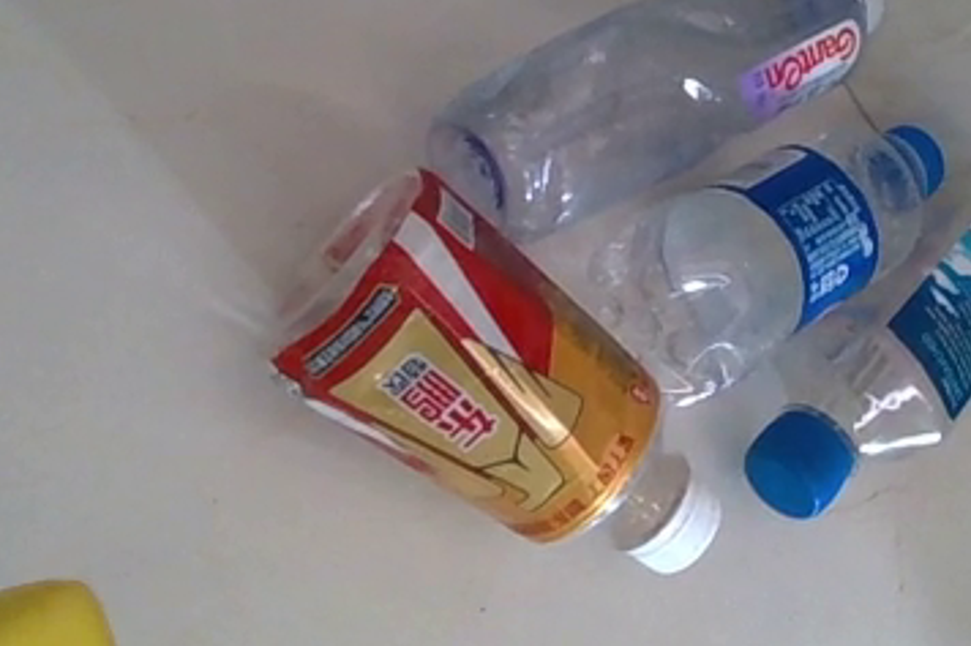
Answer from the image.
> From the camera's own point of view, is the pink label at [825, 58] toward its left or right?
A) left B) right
B)
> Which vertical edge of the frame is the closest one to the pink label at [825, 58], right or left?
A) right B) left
A)
